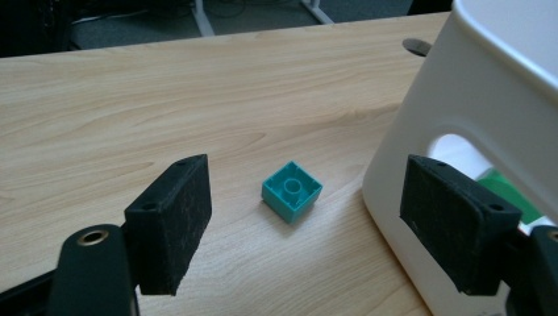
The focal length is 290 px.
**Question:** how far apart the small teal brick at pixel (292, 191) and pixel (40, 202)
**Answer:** 17.7 centimeters

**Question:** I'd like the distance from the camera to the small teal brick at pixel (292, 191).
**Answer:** 21.3 centimeters

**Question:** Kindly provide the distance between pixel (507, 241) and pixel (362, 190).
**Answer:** 15.0 centimeters

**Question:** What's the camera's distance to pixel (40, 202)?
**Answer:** 19.7 centimeters

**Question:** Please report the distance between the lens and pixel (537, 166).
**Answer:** 9.7 centimeters

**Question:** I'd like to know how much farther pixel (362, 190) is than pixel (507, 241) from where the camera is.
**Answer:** 14.9 centimeters

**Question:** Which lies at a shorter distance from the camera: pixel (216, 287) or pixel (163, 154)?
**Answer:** pixel (216, 287)

